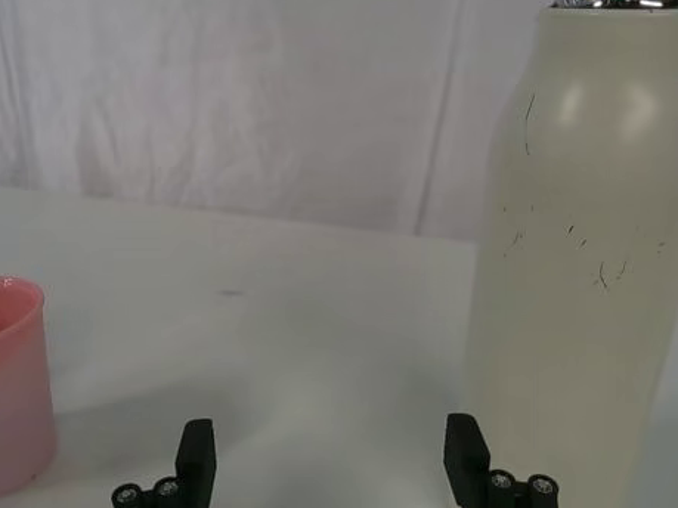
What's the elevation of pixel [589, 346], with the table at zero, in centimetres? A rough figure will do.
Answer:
10 centimeters
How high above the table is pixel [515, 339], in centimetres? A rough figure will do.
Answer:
10 centimeters
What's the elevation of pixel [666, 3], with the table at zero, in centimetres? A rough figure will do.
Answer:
20 centimeters
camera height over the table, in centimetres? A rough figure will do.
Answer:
20 centimeters
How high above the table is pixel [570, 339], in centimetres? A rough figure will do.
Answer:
11 centimeters
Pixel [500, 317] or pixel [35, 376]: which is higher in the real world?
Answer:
pixel [500, 317]
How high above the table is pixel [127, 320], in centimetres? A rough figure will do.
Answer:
0 centimeters
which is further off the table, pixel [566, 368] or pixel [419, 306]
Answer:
pixel [566, 368]
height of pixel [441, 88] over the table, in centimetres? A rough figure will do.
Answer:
13 centimeters
